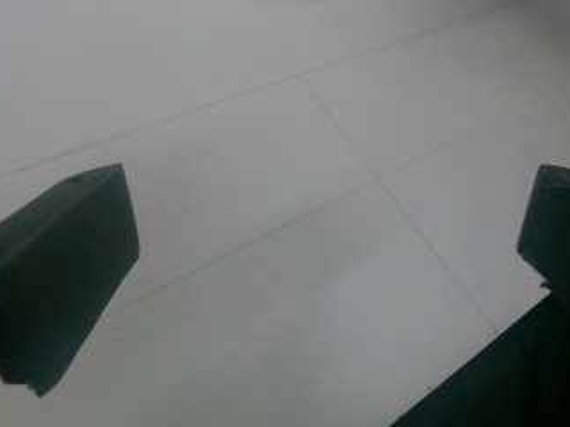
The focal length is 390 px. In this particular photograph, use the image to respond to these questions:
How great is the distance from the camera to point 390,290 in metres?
0.203

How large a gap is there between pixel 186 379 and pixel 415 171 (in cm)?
17.5

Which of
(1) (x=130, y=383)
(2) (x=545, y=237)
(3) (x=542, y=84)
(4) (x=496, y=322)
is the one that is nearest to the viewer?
(2) (x=545, y=237)

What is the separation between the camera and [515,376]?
7.51 inches

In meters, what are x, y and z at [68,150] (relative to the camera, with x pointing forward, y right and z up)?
(0.216, -0.118, 0.035)

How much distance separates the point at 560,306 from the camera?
211mm

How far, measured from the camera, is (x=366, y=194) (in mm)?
228

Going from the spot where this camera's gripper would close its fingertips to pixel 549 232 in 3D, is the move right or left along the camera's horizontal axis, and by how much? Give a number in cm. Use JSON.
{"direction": "right", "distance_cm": 4.2}

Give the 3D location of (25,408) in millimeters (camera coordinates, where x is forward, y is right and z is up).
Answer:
(160, -104, -79)

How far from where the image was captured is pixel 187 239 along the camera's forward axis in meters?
0.202

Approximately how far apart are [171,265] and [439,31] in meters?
0.275

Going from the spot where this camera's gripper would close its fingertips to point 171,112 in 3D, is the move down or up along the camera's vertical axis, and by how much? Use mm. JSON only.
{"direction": "up", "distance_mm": 56}

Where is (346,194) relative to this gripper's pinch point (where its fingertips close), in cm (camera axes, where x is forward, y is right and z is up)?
(11.9, 2.6, 0.6)

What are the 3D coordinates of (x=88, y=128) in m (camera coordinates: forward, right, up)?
(0.224, -0.112, 0.048)

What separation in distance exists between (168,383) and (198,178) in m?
0.105

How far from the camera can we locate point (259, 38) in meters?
0.277

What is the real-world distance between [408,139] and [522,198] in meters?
0.082

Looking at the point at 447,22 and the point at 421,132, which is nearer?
the point at 421,132

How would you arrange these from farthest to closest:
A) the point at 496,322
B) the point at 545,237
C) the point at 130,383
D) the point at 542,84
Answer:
the point at 542,84
the point at 496,322
the point at 130,383
the point at 545,237

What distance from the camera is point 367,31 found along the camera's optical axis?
29.6 cm

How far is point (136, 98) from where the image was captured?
0.782 ft

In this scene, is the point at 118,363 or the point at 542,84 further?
the point at 542,84

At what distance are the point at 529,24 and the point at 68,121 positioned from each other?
373 mm

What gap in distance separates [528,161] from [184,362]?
0.818 ft

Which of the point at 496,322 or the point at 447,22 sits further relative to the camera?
the point at 447,22

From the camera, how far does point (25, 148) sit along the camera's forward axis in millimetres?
213

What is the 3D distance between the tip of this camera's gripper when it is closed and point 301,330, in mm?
101
